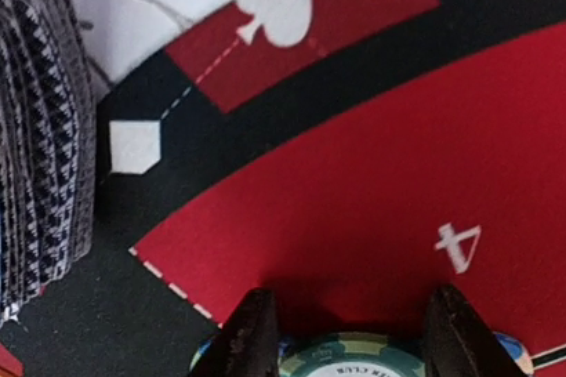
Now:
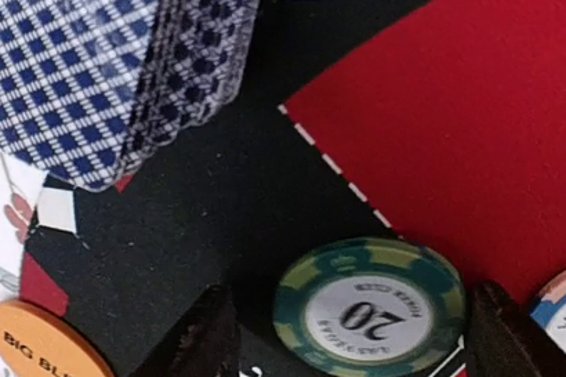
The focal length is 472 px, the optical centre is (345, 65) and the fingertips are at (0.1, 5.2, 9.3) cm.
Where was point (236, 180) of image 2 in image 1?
[114, 295]
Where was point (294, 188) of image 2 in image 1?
[155, 304]
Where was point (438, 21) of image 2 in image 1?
[235, 193]
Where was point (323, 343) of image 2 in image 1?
out of view
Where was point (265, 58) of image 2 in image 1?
[113, 215]
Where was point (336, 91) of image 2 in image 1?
[168, 241]
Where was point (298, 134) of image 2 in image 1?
[148, 270]
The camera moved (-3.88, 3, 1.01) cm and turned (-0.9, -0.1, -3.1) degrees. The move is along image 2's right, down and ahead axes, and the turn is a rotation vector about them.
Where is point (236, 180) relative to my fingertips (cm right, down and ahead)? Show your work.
In image 1: (114, 295)
Lens distortion: too large to triangulate
Depth ≈ 8.8 cm
Right of the camera = (x − centre x) × depth / focal length = (236 − 345) × 8.8 / 472 = -2.0 cm
Down from the camera = (y − centre y) × depth / focal length = (180 − 65) × 8.8 / 472 = 2.1 cm
From the fingertips = (right, down, depth) − fingertips = (-2.0, 2.1, 8.8) − (0.1, 5.2, 9.3) = (-2.1, -3.1, -0.5) cm
Would the fingertips close on that exact spot? no
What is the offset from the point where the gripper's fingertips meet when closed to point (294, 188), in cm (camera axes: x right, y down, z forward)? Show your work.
In image 1: (155, 304)
Lens distortion: too large to triangulate
Depth ≈ 8.8 cm
Right of the camera = (x − centre x) × depth / focal length = (294 − 345) × 8.8 / 472 = -1.0 cm
Down from the camera = (y − centre y) × depth / focal length = (188 − 65) × 8.8 / 472 = 2.3 cm
From the fingertips = (right, down, depth) − fingertips = (-1.0, 2.3, 8.8) − (0.1, 5.2, 9.3) = (-1.1, -2.9, -0.5) cm
Would the fingertips close on that exact spot? no
